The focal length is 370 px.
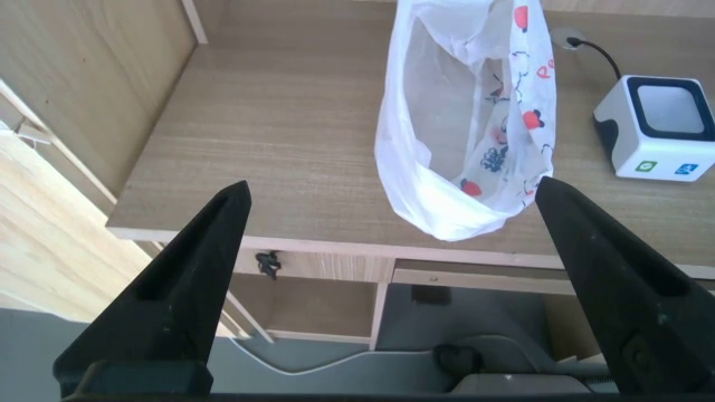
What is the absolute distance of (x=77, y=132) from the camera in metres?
0.380

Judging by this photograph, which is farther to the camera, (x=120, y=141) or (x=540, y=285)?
(x=540, y=285)

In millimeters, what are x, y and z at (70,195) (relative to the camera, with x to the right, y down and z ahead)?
(-317, -15, 412)

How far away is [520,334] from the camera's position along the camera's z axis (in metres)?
1.048

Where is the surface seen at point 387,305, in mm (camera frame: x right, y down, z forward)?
(94, 282, 1088)

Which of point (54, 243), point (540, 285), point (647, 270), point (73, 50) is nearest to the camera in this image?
point (647, 270)

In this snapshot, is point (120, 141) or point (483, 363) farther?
point (483, 363)

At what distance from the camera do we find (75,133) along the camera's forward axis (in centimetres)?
37.8

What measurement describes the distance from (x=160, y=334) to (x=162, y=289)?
0.016m

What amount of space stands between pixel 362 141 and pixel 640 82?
34.3 cm

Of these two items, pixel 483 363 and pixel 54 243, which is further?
pixel 483 363

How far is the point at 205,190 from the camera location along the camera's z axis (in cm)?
42.7

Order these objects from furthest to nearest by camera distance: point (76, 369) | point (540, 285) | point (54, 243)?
point (54, 243) → point (540, 285) → point (76, 369)

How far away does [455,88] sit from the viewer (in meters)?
0.523

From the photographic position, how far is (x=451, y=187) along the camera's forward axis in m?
0.316

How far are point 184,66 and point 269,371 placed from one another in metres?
0.782

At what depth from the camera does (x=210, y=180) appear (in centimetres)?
43.5

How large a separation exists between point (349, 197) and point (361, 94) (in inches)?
6.94

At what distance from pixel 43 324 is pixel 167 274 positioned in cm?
132.2

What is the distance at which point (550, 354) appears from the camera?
3.349 feet

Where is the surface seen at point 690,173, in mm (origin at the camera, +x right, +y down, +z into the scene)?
(393, -42, 429)

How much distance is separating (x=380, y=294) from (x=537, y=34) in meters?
0.433

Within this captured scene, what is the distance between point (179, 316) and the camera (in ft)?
0.268
